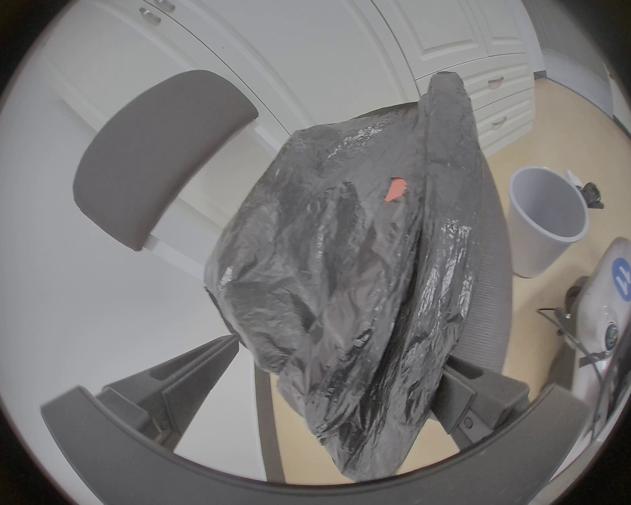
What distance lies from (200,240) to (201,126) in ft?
1.364

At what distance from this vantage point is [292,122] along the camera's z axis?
1.279 feet

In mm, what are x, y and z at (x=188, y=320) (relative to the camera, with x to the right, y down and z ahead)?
(-401, 215, 446)

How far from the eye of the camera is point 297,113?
1.228 feet

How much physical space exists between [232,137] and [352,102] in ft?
1.075

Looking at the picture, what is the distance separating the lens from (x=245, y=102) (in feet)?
0.949

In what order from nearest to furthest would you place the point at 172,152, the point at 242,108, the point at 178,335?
the point at 172,152 → the point at 242,108 → the point at 178,335

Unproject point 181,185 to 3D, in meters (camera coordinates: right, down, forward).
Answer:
(-0.225, -0.112, 0.233)

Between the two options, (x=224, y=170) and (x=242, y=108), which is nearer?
(x=242, y=108)

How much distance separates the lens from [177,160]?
0.215 m

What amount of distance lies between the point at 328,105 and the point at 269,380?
1.014 meters

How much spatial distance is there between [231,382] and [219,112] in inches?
31.83

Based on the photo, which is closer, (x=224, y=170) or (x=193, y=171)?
(x=193, y=171)

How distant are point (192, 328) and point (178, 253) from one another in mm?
355

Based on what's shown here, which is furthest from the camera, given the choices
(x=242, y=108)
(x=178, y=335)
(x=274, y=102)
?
(x=178, y=335)

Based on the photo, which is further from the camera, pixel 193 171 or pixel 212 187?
pixel 212 187

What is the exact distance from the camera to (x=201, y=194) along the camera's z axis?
483 mm

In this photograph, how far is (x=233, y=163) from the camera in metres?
0.435

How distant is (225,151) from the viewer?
15.60 inches

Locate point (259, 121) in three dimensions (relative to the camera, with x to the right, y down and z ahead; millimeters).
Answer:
(-146, -345, 372)

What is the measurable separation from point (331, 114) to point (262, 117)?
185 millimetres

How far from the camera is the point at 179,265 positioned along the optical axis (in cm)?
25.0

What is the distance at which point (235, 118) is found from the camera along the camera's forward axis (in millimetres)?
278
